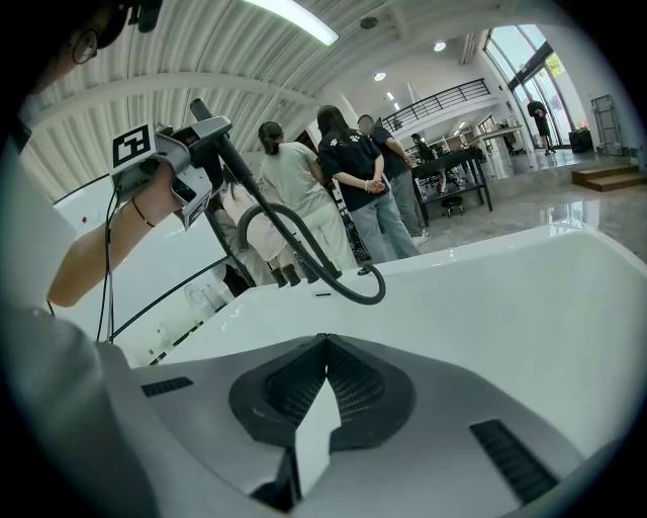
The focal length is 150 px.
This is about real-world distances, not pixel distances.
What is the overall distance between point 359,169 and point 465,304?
957 millimetres

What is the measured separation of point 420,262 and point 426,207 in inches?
92.81

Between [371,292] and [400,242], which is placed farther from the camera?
[400,242]

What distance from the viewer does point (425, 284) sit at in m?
0.302

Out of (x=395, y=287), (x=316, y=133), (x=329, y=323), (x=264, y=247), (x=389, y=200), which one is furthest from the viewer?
(x=316, y=133)

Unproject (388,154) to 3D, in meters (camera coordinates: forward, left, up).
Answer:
(1.273, -0.608, 1.063)

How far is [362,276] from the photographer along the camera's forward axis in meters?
0.397

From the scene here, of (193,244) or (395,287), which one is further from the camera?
(193,244)

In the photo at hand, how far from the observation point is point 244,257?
4.455 feet

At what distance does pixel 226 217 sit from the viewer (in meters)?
1.244

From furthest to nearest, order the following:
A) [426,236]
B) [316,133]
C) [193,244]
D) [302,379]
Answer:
1. [316,133]
2. [426,236]
3. [193,244]
4. [302,379]

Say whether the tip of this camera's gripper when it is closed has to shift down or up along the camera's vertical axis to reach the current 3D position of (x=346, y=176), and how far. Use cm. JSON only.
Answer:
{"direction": "up", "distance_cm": 59.1}

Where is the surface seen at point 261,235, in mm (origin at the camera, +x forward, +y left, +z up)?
(1148, 525, 208)

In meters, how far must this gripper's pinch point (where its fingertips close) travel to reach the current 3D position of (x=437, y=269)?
0.297

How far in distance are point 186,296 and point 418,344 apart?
3936 mm

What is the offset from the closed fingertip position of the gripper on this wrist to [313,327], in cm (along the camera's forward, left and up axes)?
(45.2, 4.5, -20.0)

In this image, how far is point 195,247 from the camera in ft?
2.573

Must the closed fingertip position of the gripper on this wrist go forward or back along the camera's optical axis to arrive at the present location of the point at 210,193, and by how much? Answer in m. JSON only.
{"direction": "forward", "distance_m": 0.075}

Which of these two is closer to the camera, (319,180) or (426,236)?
(319,180)

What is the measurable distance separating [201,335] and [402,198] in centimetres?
201.0

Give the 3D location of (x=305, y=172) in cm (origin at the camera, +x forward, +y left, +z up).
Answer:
(94.5, 14.6, 60.3)

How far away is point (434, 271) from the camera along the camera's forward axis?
0.935 ft

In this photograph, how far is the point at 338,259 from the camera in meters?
1.157

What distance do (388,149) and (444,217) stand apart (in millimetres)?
1438

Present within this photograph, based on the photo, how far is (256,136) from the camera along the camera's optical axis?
237.7cm

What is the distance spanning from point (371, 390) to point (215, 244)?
113.4cm

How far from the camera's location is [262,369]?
6.2cm
